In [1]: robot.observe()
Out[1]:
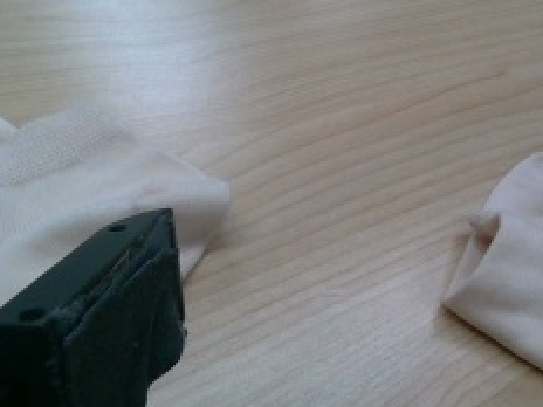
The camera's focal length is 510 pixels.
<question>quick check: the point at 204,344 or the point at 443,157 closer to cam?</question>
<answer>The point at 204,344.</answer>
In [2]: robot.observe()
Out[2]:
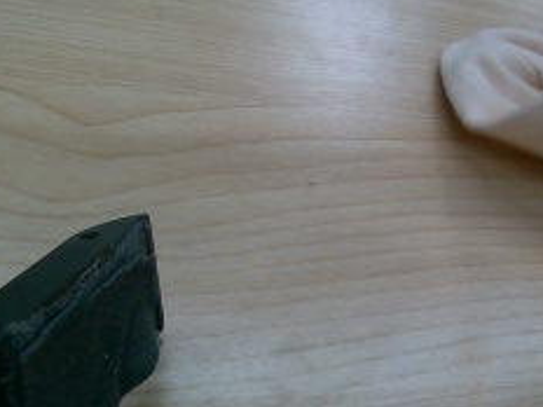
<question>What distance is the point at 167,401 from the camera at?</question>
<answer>About 100 mm.</answer>
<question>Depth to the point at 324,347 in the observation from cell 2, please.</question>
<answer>About 110 mm.</answer>
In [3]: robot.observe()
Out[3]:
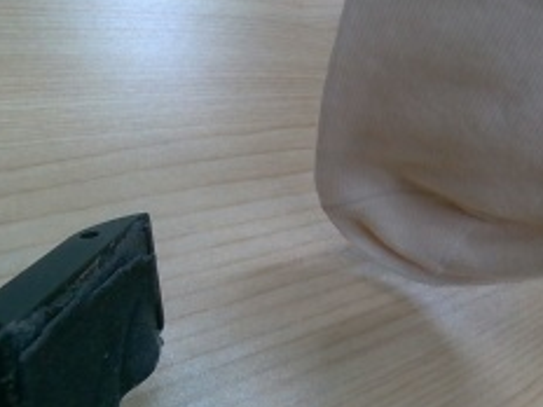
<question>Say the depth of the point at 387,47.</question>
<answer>About 80 mm.</answer>
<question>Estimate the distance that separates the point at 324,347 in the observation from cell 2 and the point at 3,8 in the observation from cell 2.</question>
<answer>About 130 mm.</answer>
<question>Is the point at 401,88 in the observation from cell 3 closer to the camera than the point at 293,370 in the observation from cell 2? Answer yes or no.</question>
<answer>Yes.</answer>
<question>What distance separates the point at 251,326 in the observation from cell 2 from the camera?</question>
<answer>About 111 mm.</answer>
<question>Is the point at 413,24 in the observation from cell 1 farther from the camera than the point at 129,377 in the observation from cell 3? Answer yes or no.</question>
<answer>Yes.</answer>
